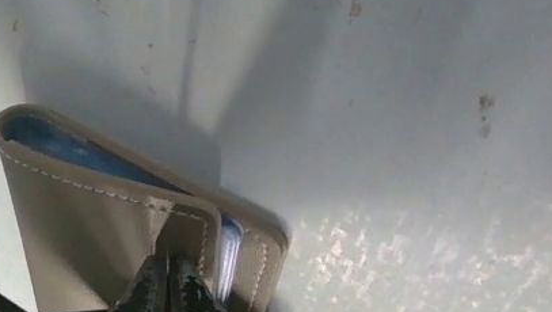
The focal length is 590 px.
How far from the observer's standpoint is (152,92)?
5.16 inches

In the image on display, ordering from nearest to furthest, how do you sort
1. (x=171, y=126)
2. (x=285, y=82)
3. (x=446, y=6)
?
(x=446, y=6) → (x=285, y=82) → (x=171, y=126)

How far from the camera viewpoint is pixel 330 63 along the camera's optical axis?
10.7cm

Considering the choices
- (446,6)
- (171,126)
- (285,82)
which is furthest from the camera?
(171,126)

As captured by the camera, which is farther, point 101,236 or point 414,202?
point 101,236

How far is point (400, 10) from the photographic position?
0.096 m

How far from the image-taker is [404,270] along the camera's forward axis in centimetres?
12.7

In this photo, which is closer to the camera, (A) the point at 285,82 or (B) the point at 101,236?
(A) the point at 285,82

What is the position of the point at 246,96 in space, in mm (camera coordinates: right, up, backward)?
(-7, 12, -120)

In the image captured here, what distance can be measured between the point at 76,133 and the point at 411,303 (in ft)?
0.300

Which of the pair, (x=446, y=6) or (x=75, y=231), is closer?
(x=446, y=6)

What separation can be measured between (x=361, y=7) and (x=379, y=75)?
0.012 meters

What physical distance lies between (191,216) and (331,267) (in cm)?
3.4

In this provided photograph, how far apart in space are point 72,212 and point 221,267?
0.136 feet

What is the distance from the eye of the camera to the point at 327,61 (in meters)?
0.107

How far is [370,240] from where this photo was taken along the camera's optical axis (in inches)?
4.98

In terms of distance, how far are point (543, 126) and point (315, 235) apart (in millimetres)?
53

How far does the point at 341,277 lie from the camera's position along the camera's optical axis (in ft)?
0.451

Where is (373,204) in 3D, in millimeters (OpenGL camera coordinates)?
(19, -10, -121)

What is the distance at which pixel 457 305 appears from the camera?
126 mm

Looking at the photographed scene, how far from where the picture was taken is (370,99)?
0.353 ft

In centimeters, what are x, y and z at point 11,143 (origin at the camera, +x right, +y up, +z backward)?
(-6.7, 0.4, -14.0)

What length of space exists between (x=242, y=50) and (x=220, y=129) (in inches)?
0.82
